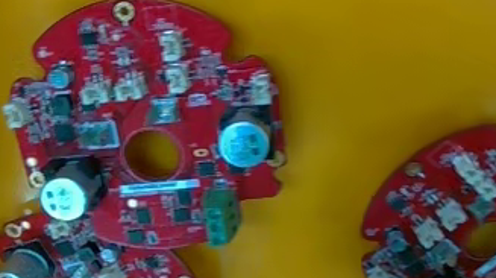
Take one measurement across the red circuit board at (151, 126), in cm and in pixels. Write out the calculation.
True size ≈ 7.5 cm
Edges: (49, 29), (213, 186)
Apparent size = sqrt((213 - 49)^2 + (186 - 29)^2) = 227 px
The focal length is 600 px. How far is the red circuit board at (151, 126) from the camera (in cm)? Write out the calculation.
Distance = focal length * true size / apparent size = 600 * 7.5 / 227 = 19.8 cm
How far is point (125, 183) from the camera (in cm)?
21.0
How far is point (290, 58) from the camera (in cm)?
20.8
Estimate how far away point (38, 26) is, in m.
0.202
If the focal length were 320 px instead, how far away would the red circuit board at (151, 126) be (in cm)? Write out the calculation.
Distance = focal length * true size / apparent size = 320 * 7.5 / 227 = 10.6 cm
